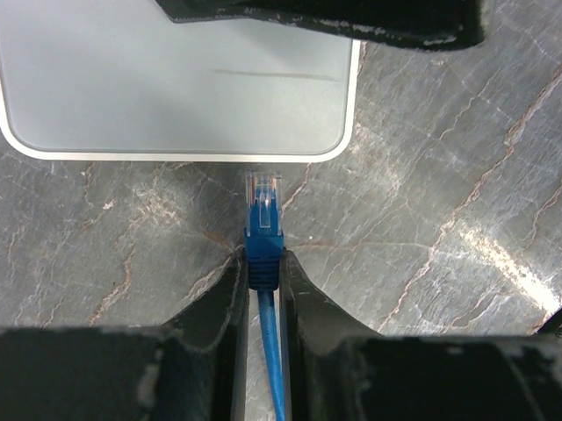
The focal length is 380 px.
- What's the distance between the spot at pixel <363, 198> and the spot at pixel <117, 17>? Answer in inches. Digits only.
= 4.1
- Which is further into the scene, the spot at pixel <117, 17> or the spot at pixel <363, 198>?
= spot at pixel <363, 198>
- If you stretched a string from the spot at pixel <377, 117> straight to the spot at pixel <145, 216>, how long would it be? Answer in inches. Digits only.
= 3.7
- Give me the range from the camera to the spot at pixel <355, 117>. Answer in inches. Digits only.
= 5.5
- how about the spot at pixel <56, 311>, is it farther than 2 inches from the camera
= Yes.
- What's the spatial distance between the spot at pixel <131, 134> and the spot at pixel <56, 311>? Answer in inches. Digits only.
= 3.2
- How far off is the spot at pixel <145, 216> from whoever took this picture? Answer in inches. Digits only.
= 5.6
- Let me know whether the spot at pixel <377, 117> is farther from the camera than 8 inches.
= No.
